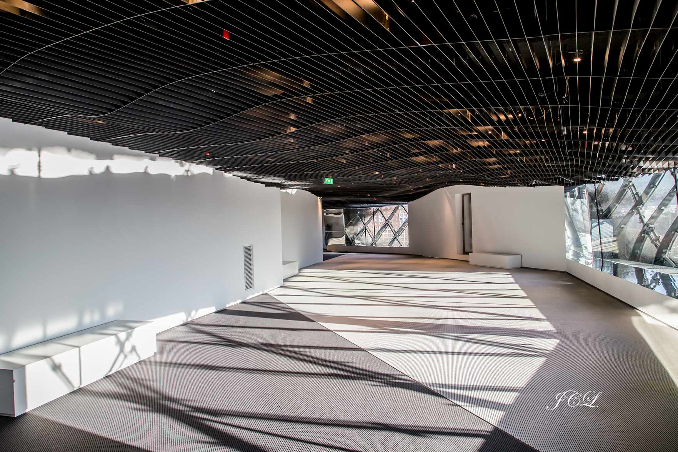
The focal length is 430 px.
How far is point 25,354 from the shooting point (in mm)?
5911

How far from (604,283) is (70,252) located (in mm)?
14362

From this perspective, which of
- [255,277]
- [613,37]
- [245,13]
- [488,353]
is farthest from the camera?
[255,277]

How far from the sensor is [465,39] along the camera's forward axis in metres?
4.15

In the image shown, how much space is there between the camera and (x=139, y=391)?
6.10 meters

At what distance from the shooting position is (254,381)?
21.1 ft

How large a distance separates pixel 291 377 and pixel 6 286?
13.9ft

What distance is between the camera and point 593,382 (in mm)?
6089

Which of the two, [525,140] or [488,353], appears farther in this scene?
[525,140]

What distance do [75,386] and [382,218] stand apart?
32.2 metres

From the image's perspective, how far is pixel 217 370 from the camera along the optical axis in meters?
6.97

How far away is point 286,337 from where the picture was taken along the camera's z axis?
9109mm

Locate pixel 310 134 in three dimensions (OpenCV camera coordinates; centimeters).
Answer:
(-55, -179, 838)

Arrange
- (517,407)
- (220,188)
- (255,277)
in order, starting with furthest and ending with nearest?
(255,277) > (220,188) > (517,407)

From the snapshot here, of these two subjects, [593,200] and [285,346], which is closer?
[285,346]

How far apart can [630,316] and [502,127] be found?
591cm

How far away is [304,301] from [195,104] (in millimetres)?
8425

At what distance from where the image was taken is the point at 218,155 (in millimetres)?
9913

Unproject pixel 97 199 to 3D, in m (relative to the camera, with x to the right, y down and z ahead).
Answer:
(-4.34, -0.48, 7.71)

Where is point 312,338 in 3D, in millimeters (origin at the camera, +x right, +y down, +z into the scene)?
(-550, 2347, 9059)

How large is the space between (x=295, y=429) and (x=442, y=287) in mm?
11421

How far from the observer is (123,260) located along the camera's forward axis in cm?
830

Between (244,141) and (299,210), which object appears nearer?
(244,141)
